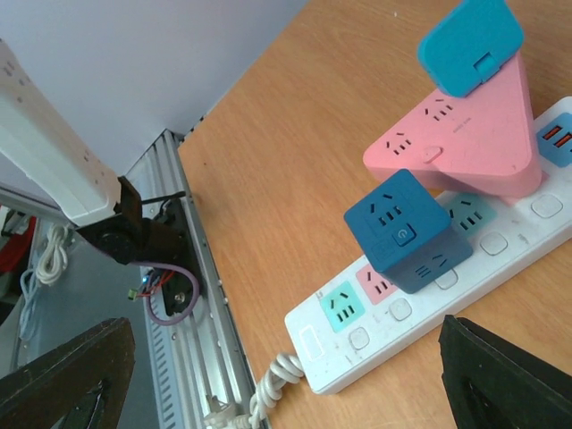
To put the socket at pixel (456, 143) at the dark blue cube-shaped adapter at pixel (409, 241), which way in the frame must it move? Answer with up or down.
down
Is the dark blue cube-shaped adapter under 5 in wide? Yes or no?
Yes
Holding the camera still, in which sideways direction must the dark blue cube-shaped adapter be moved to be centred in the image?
left
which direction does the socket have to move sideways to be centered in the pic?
left
